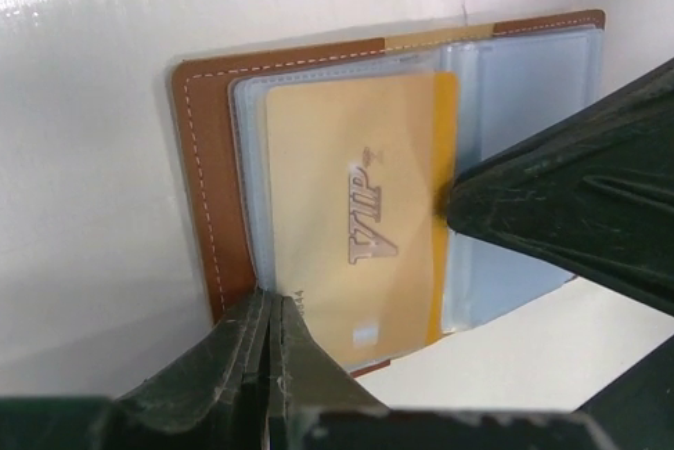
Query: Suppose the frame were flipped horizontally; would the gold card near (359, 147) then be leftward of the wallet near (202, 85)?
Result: yes
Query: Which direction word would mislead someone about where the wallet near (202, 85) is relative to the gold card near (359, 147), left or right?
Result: right
